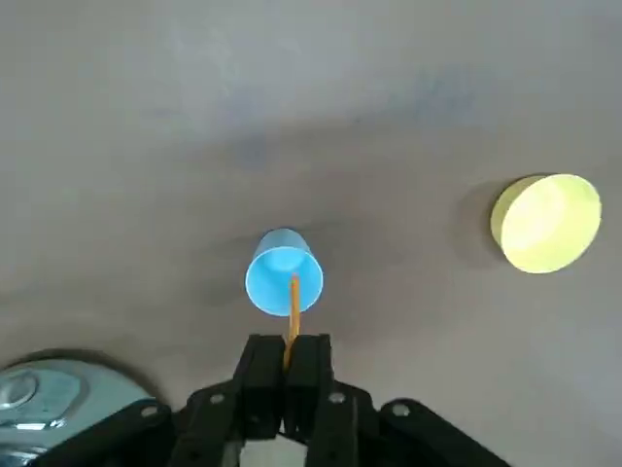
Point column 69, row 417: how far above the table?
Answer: Its height is 98 mm.
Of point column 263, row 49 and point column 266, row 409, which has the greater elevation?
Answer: It's point column 266, row 409.
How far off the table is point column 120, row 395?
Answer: It's 46 mm up.
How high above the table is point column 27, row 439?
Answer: Its height is 124 mm.
